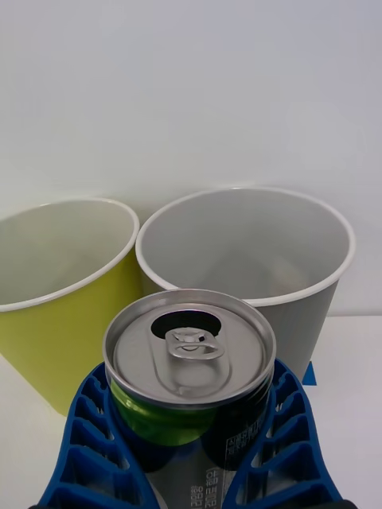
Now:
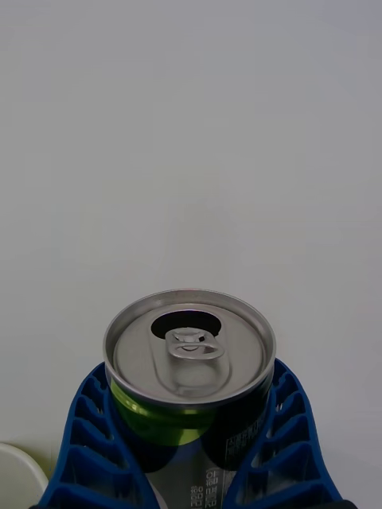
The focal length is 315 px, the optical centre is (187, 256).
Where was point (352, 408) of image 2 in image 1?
[345, 160]
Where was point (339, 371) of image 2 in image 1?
[335, 124]
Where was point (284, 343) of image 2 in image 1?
[295, 97]
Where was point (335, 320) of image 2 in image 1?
[334, 75]
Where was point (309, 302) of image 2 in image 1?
[315, 58]
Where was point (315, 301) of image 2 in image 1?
[319, 56]
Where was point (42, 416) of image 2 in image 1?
[120, 172]
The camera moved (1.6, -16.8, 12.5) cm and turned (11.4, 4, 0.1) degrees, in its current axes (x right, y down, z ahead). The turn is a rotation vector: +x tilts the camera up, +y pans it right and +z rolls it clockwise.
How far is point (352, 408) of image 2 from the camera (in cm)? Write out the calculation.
In image 1: (345, 160)
Lens distortion: small
With the camera's turn undone = (345, 160) rotated by (-11.4, -4, -0.1) degrees = (313, 227)
Disparity in y = 227 − 408 = -181 px
Pixels from centre = 227 − 256 = -29 px
Depth = (focal length × move down − pixels from centre × move ahead) / disparity = (315 × (-16.8) − (-29) × 12.5) / (-181) = (-5292 − (-362.5)) / (-181) = -4929.5 / (-181) = 27.2 cm
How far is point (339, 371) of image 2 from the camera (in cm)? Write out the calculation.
In image 1: (335, 124)
Lens distortion: small
With the camera's turn undone = (335, 124) rotated by (-11.4, -4, -0.1) degrees = (301, 195)
Disparity in y = 195 − 371 = -176 px
Pixels from centre = 195 − 256 = -61 px
Depth = (focal length × move down − pixels from centre × move ahead) / disparity = (315 × (-16.8) − (-61) × 12.5) / (-176) = (-5292 − (-762.5)) / (-176) = -4529.5 / (-176) = 25.7 cm
